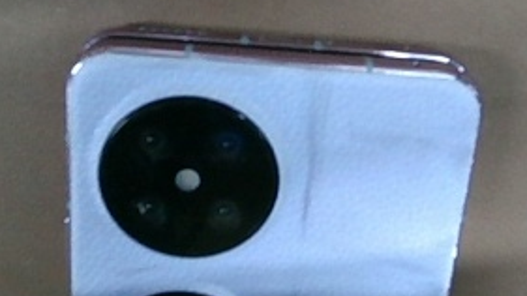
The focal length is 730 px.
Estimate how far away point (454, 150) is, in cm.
13.2
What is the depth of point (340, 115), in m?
0.129
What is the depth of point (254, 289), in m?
0.139
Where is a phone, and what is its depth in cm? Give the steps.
Location: (271, 184)
Opposite edges: (70, 227), (456, 242)
Apparent size = sqrt((456 - 70)^2 + (242 - 227)^2) = 386 px
Actual size: about 7.2 cm
Distance from the camera = focal length * actual size / apparent size = 730 * 7.2 / 386 = 13.6 cm
